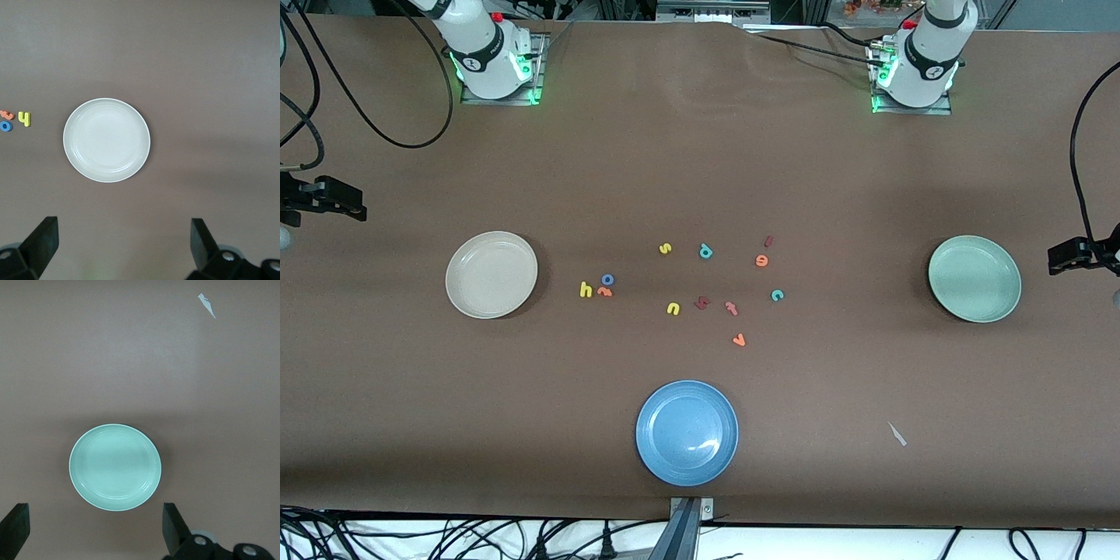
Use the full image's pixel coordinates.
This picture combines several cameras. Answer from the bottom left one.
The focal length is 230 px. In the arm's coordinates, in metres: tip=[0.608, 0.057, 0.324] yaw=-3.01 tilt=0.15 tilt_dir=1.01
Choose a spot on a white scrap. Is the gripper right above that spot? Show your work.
White scrap: at (206, 304)
Going straight down, the gripper lands at: (121, 420)
Error right in the image ≈ 0.167 m
Error up in the image ≈ 0.224 m
Image right, in the arm's axes = (cos(yaw), sin(yaw)) = (cos(-3.01), sin(-3.01)) = (-0.991, -0.131)
Image up, in the arm's axes = (-sin(yaw), cos(yaw)) = (0.131, -0.991)
Move = error right * image right + error up * image up = 0.167 * (-0.991, -0.131) + 0.224 * (0.131, -0.991) = (-0.136, -0.244) m
Goal = tip + move = (0.608, 0.057) + (-0.136, -0.244) = (0.472, -0.187) m
Length of the move = sqrt((-0.136)^2 + (-0.244)^2) = 0.279 m
Lined up (within 0.02 m)? 0.279 >= 0.02, so no
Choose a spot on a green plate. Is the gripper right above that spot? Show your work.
Green plate: at (115, 468)
Going straight down, the gripper lands at: (121, 420)
Error right in the image ≈ -0.014 m
Error up in the image ≈ -0.108 m
Image right, in the arm's axes = (cos(yaw), sin(yaw)) = (cos(-3.01), sin(-3.01)) = (-0.991, -0.131)
Image up, in the arm's axes = (-sin(yaw), cos(yaw)) = (0.131, -0.991)
Move = error right * image right + error up * image up = -0.014 * (-0.991, -0.131) + (-0.108) * (0.131, -0.991) = (0.000, 0.109) m
Goal = tip + move = (0.608, 0.057) + (0.000, 0.109) = (0.608, 0.166) m
Length of the move = sqrt(0.000^2 + 0.109^2) = 0.109 m
Lined up (within 0.02 m)? 0.109 >= 0.02, so no
